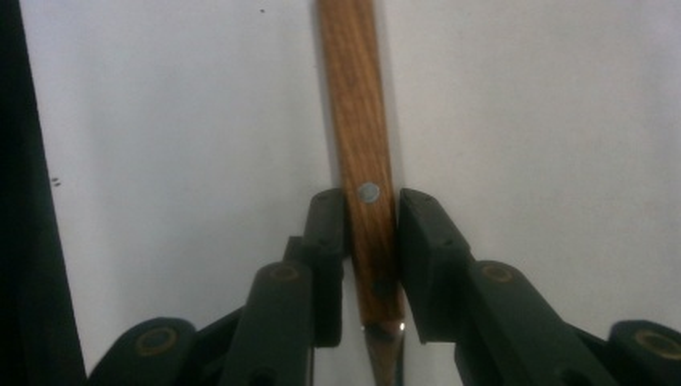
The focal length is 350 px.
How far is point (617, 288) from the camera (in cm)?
11.3
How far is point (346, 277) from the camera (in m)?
0.09
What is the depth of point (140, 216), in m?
0.11
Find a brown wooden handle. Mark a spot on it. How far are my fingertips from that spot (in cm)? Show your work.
Where the fingertips would meet: at (367, 213), depth ≈ 11.2 cm
Brown wooden handle: at (360, 49), depth ≈ 8.7 cm
Ahead = object depth − fingertip depth = 8.7 − 11.2 = -2.5 cm
Right of the fingertips ≈ -0.4 cm
Down from the fingertips ≈ -4.2 cm
Total distance = √(ahead² + right² + down²) = √((-2.5)² + (-0.4)² + (-4.2)²) = 4.9 cm
